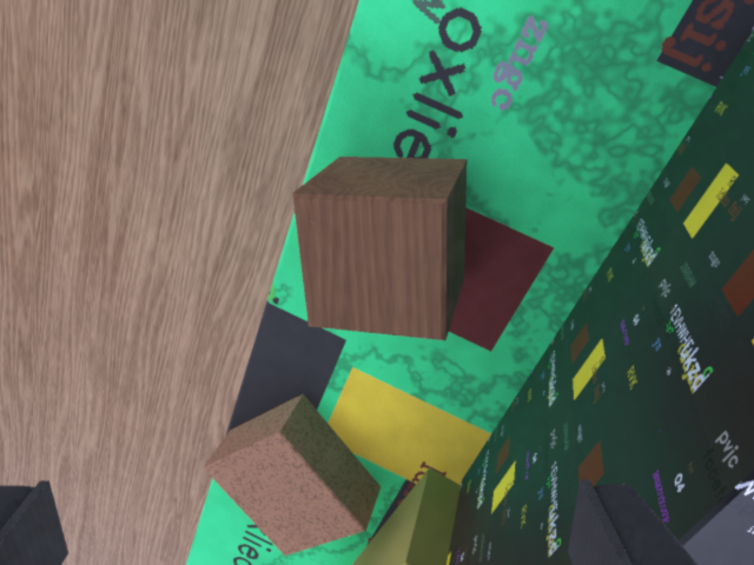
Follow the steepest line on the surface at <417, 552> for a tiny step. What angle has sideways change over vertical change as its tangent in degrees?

0°.

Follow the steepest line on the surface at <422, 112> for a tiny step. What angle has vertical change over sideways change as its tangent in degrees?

0°.

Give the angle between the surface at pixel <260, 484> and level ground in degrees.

0°.

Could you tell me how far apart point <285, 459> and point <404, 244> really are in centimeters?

15.3 cm.

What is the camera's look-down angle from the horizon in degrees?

59°.

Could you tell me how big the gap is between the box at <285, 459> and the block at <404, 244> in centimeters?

8.4 cm.

